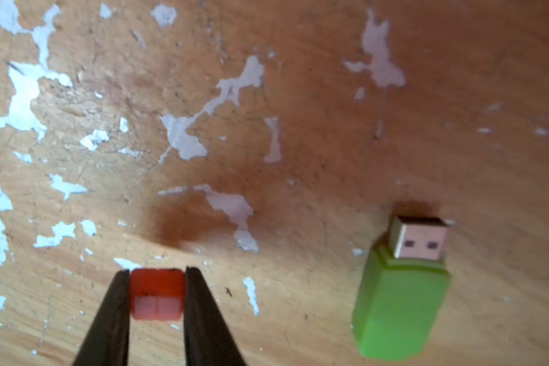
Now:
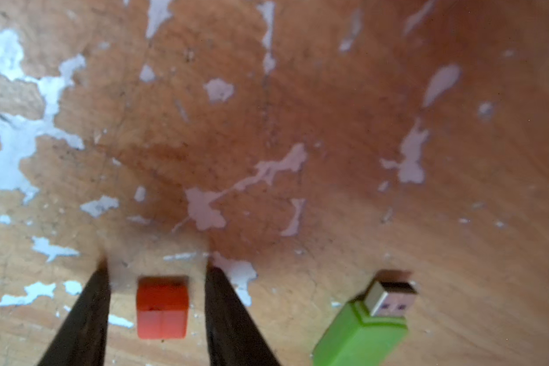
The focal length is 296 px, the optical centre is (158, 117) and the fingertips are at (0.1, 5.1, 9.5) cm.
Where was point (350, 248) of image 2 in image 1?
[350, 175]
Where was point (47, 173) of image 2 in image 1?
[50, 112]
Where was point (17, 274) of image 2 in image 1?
[44, 213]
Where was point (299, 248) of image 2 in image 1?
[290, 177]
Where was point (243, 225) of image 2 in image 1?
[223, 152]
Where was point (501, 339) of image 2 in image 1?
out of view
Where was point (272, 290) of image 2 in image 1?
[277, 231]
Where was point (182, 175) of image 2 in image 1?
[154, 102]
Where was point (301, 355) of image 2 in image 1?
[339, 325]
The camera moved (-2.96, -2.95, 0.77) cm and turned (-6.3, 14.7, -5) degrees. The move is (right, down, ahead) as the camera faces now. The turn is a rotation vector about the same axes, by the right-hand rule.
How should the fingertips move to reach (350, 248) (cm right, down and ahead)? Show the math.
Match in image 1: (350, 175)
Lens distortion: small
Without the rotation = (350, 175) rotated by (6.3, -14.7, 5) degrees = (250, 148)
Parallax in x = 250 - 350 = -100 px
Pixels from centre = 250 - 158 = 92 px
Depth = (focal length · move right - pixels from centre · move ahead) / parallax = (296 · (-2.96) - 92 · 0.77) / (-100) = (-876.16 - 70.84) / (-100) = -947 / (-100) = 9.5 cm
Right of the camera ≈ 6.2 cm
Down from the camera ≈ 3.9 cm
Offset = (right, down, depth) - fingertips = (6.2, 3.9, 9.5) - (0.1, 5.1, 9.5) = (6.1, -1.2, 0.0) cm
Between the fingers? no
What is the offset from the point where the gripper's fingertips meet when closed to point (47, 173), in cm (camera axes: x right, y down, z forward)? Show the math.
Match in image 1: (50, 112)
Lens distortion: small
Without the rotation = (50, 112) rotated by (6.3, -14.7, 5) degrees = (-46, 61)
Parallax in y = 61 - 173 = -112 px
Pixels from centre = 61 - 117 = -56 px
Depth = (focal length · move down - pixels from centre · move ahead) / parallax = (296 · (-2.95) - (-56) · 0.77) / (-112) = (-873.2 - (-43.12)) / (-112) = -830.08 / (-112) = 7.4 cm
Right of the camera = (x - centre x) · depth / focal length = (47 - 158) · 7.4 / 296 = -2.8 cm
Down from the camera = (y - centre y) · depth / focal length = (173 - 117) · 7.4 / 296 = 1.4 cm
Offset = (right, down, depth) - fingertips = (-2.8, 1.4, 7.4) - (0.1, 5.1, 9.5) = (-2.9, -3.7, -2.1) cm
Between the fingers? no
